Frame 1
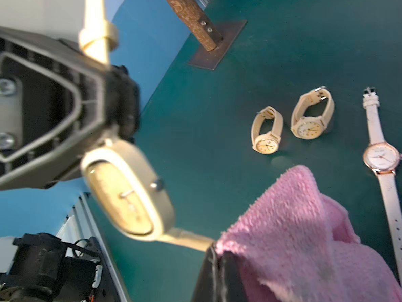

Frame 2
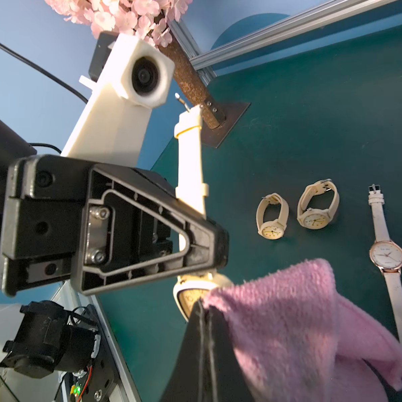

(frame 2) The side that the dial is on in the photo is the right.
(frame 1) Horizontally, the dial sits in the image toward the right.
